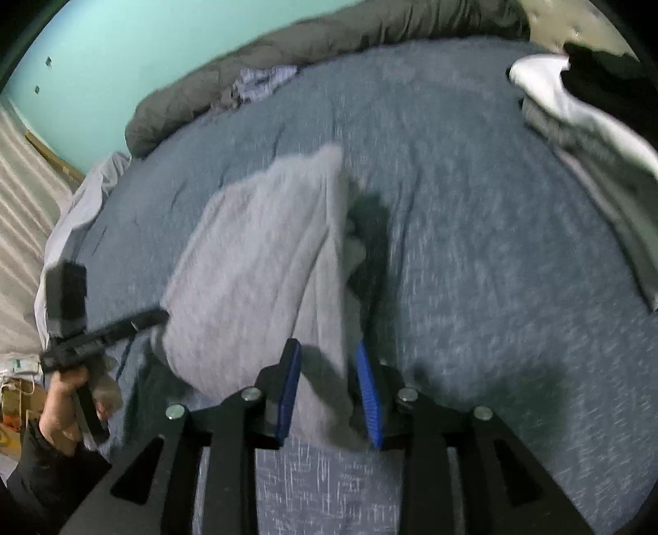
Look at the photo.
- Is the spot at (131, 414) more distant from the camera than 10 centimetres?
1. No
2. Yes
- 2. Yes
- Depth to the spot at (525, 218), please.
1. 18.8 centimetres
2. 13.0 centimetres
3. 27.1 centimetres
4. 39.2 centimetres
- 1. 18.8 centimetres
- The spot at (131, 414) and the spot at (249, 347): distance?
1. 30.4 centimetres
2. 21.3 centimetres
- 1. 30.4 centimetres
- Let me know the depth of the spot at (282, 284).
1. 16.2 centimetres
2. 3.4 centimetres
3. 7.5 centimetres
- 1. 16.2 centimetres
- How far away from the viewer does the spot at (499, 382) sit?
1. 6.5 centimetres
2. 14.0 centimetres
- 2. 14.0 centimetres
- Which is closer to the camera if you compare the spot at (415, 217) and the spot at (249, 347)?
1. the spot at (415, 217)
2. the spot at (249, 347)
- 2. the spot at (249, 347)
